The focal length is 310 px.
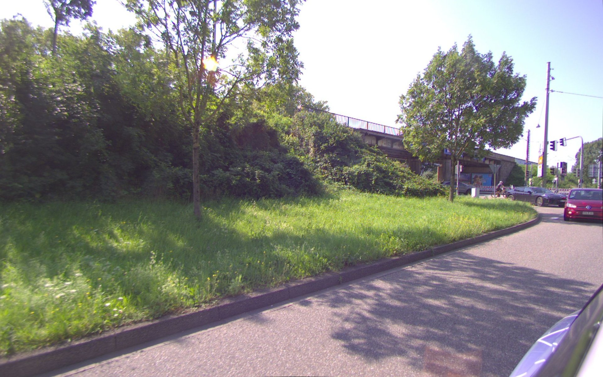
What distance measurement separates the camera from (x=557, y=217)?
14412 millimetres

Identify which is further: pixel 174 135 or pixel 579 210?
pixel 579 210

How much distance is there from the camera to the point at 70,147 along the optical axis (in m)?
9.09

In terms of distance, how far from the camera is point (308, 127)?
20264 millimetres

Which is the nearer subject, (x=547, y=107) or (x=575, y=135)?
(x=547, y=107)

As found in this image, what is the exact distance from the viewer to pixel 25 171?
7.99 m

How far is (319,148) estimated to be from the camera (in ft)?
64.8

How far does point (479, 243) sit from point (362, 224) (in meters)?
3.01

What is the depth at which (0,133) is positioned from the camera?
734 centimetres

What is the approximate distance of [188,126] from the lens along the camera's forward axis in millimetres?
12835

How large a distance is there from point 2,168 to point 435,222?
35.2 feet

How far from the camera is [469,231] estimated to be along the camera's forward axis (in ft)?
27.3

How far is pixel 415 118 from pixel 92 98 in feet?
52.7

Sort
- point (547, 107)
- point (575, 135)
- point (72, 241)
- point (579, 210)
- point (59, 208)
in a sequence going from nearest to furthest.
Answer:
point (72, 241) < point (59, 208) < point (579, 210) < point (547, 107) < point (575, 135)

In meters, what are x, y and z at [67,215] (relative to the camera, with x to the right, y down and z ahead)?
(-5.00, 0.65, 6.78)

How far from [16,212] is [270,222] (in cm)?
542

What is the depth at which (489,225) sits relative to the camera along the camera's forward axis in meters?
9.11

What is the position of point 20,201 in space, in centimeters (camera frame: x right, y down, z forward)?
(-641, 36, 722)

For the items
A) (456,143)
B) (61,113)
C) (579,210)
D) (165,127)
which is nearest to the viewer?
(61,113)

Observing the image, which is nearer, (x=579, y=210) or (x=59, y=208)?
(x=59, y=208)

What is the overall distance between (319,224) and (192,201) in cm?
409

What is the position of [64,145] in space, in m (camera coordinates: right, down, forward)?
(-7.19, -1.15, 9.62)

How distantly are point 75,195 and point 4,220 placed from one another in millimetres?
2264
